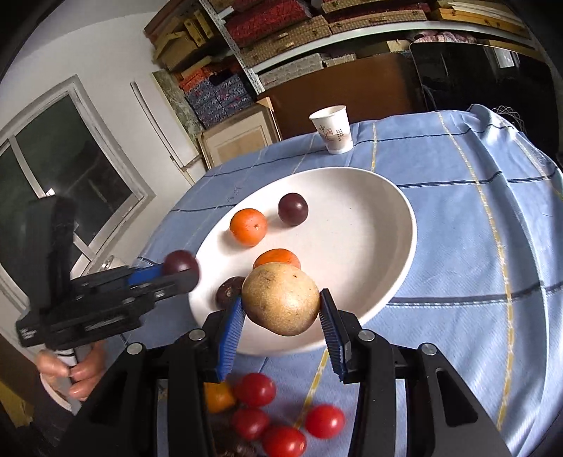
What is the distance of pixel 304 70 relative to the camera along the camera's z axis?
3.104 ft

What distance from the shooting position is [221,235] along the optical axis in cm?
30.0

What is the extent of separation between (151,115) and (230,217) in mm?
1432

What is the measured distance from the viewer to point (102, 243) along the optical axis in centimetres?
98.8

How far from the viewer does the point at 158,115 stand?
1.158 metres

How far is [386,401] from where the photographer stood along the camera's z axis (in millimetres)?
44

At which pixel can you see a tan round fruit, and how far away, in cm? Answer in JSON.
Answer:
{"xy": [282, 299], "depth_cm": 10.5}

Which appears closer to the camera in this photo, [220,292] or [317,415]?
[317,415]

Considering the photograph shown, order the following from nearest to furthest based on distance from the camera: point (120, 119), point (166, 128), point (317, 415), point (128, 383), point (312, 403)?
1. point (128, 383)
2. point (317, 415)
3. point (312, 403)
4. point (120, 119)
5. point (166, 128)

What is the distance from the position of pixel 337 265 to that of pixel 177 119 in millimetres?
1657

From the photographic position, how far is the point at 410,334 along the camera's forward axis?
0.438ft

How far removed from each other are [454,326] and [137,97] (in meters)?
1.781

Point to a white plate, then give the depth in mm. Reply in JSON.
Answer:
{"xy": [380, 218], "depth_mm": 213}

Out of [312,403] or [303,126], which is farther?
[303,126]

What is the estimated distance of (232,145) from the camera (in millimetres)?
1337

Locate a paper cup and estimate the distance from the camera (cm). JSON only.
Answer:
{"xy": [333, 129], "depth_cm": 34.8}

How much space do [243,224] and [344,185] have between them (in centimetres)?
13.8

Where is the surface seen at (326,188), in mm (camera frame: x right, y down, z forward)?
(59, -71, 288)

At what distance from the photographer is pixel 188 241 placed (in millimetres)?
393

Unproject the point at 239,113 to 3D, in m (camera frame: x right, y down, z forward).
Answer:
(-0.287, -0.826, 1.228)
